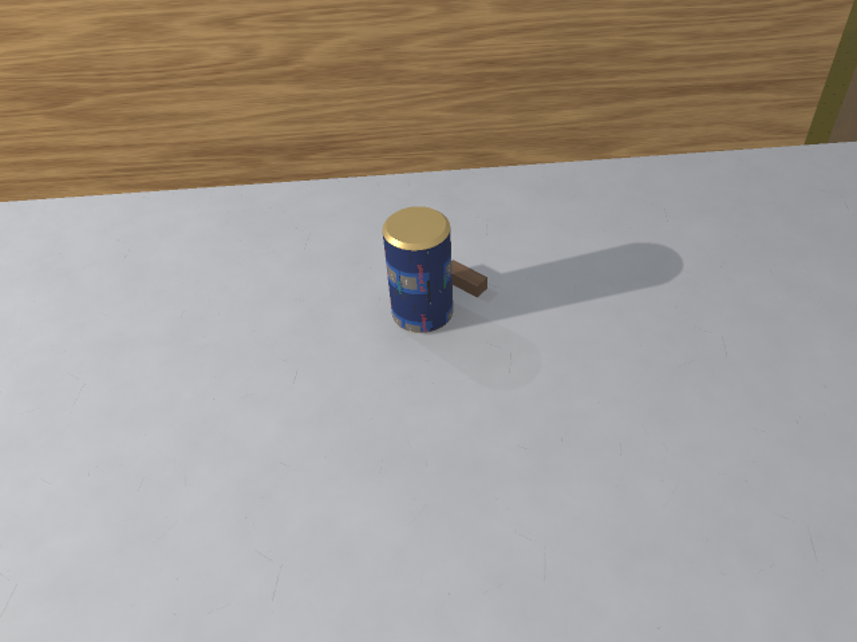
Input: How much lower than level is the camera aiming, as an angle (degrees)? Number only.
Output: 45
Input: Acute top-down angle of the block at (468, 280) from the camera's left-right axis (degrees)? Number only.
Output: 40
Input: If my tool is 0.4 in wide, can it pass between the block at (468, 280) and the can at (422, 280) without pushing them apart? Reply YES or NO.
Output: YES
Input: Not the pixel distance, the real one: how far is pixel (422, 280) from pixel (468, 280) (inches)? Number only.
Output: 3.9
